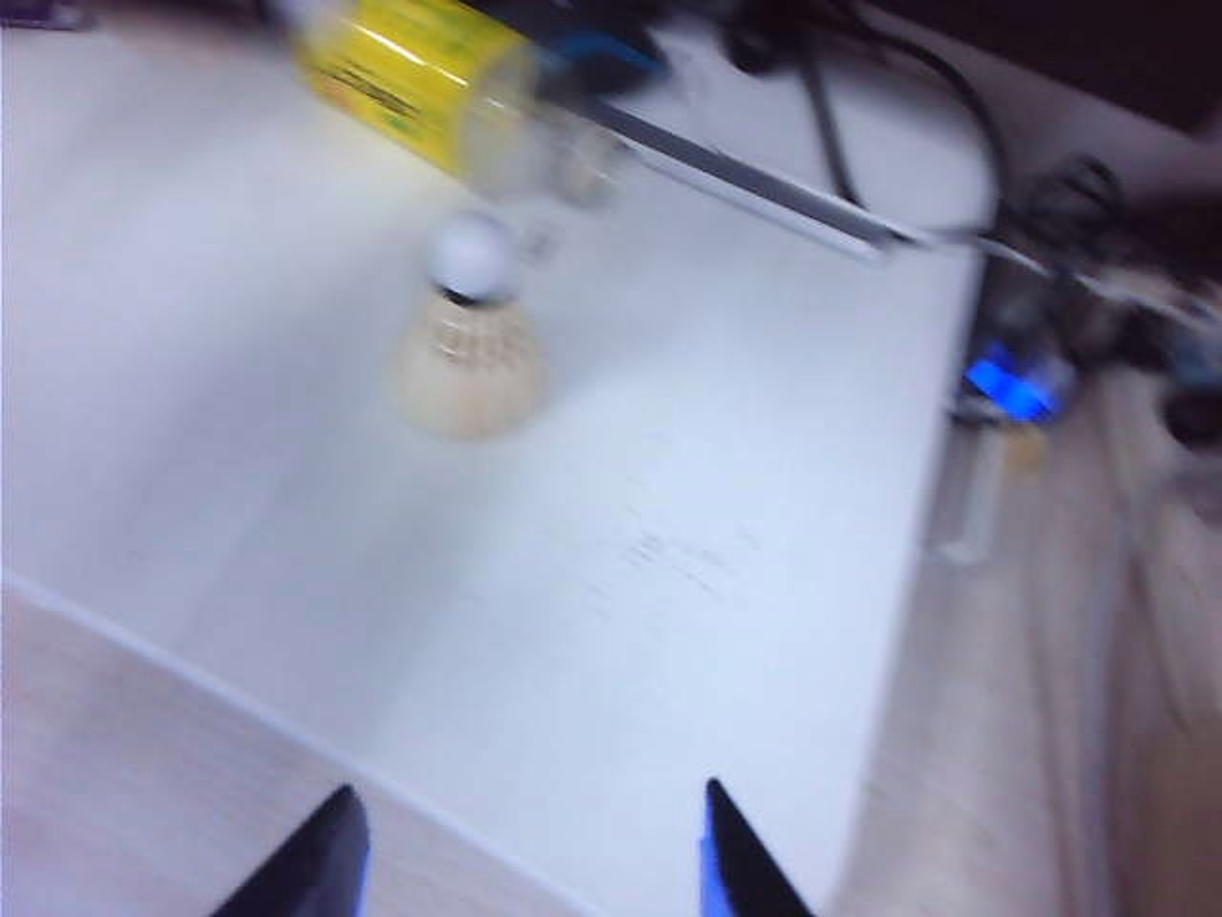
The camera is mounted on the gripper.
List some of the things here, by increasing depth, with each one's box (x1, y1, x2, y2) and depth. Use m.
shuttlecock: [395, 214, 544, 437], 0.314 m
yellow bottle: [286, 0, 538, 195], 0.357 m
black cable: [798, 29, 863, 206], 0.477 m

